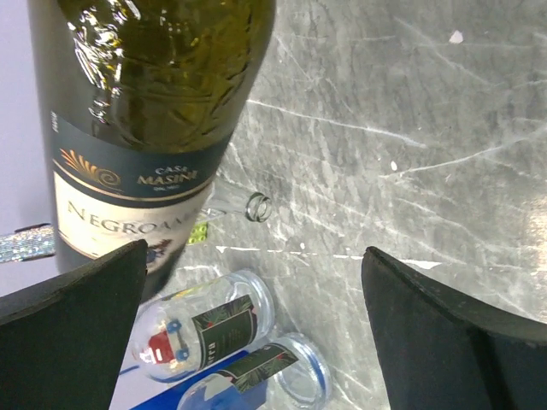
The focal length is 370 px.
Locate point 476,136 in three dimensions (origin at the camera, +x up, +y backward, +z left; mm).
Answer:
(50, -270, -149)

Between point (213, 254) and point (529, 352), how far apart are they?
51.5cm

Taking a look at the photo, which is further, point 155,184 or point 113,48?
point 155,184

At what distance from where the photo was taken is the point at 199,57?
10.3cm

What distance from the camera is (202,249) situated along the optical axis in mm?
572

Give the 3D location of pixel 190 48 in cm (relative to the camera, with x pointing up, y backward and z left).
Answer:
(4.3, -10.1, 2.3)

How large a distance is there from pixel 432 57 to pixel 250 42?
0.739 feet

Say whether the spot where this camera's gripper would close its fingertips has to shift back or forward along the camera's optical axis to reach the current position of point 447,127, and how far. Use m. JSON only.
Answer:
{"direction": "forward", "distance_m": 0.135}

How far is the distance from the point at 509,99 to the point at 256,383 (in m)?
0.325

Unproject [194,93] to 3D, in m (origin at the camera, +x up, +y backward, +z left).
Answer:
(0.034, -0.111, 0.024)

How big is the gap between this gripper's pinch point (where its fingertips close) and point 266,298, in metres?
0.324

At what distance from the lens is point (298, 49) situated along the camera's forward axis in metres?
0.377

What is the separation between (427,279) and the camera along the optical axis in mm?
108

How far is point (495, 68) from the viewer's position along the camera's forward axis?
10.05 inches

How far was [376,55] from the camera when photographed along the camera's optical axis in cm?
31.7

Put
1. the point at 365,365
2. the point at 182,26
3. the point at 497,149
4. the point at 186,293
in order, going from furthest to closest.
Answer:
the point at 186,293
the point at 365,365
the point at 497,149
the point at 182,26

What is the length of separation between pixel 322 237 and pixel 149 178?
0.921 ft

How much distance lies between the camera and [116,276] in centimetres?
11.7

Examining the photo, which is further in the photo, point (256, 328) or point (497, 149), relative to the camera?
point (256, 328)

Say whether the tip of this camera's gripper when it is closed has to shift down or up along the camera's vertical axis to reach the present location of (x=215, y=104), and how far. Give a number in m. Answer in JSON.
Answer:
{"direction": "up", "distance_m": 0.051}

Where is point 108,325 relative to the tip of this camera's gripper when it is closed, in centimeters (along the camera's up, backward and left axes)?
(-1.8, 3.8, 4.3)

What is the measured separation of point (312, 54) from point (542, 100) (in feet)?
0.663

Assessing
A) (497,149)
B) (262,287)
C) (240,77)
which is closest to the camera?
(240,77)

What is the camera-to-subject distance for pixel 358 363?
1.256ft

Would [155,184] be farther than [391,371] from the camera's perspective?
Yes

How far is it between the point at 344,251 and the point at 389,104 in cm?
14.8

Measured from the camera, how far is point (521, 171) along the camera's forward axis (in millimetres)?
253
